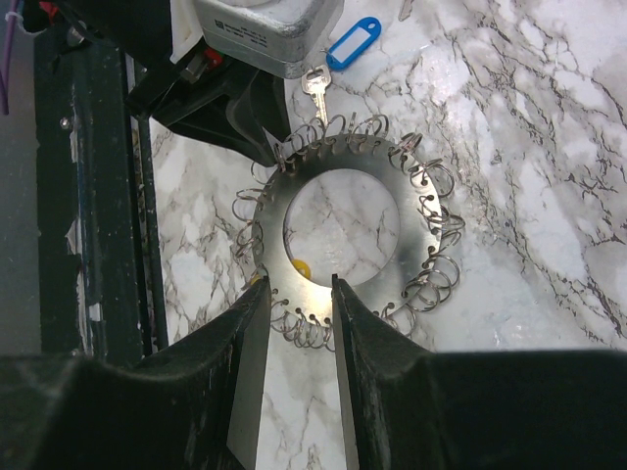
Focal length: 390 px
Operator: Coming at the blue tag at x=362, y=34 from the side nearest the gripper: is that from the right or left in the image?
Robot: left
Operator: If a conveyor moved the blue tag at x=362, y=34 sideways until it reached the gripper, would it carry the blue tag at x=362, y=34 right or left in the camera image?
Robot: left
